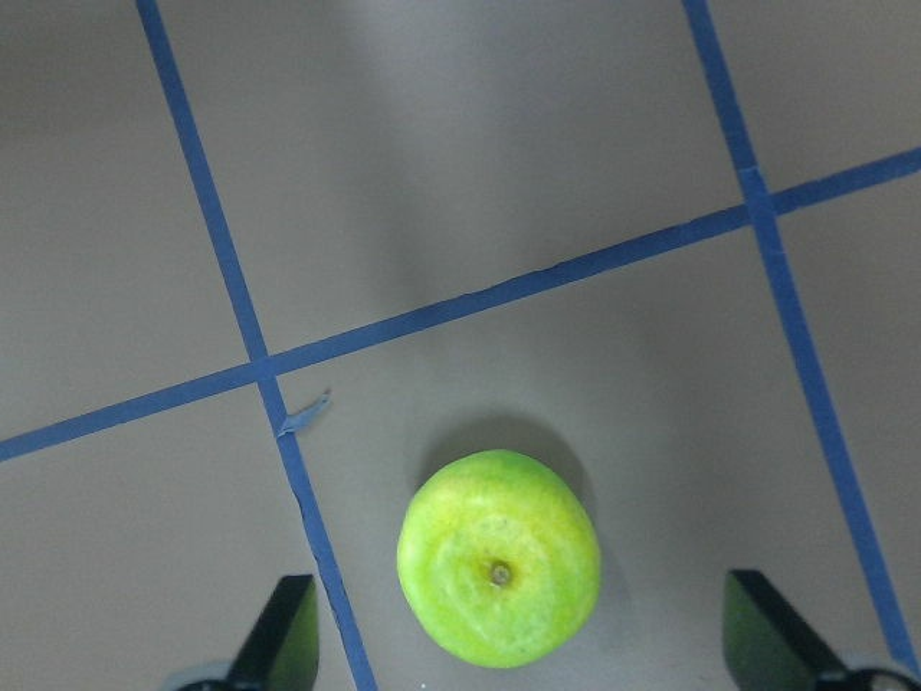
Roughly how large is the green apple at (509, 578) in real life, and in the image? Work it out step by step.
True size ~ 7.8 cm
Opposite edges: (440, 469), (554, 648)
Apparent size = sqrt((554 - 440)**2 + (648 - 469)**2) = 212 px
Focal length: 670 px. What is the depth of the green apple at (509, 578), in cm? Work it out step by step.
Depth = focal length * true size / apparent size = 670 * 7.8 / 212 = 24.7 cm
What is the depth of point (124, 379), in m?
0.318
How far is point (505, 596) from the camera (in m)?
0.241
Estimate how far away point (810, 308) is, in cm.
28.4
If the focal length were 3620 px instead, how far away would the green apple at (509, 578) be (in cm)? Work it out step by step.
Depth = focal length * true size / apparent size = 3620 * 7.8 / 212 = 133.2 cm
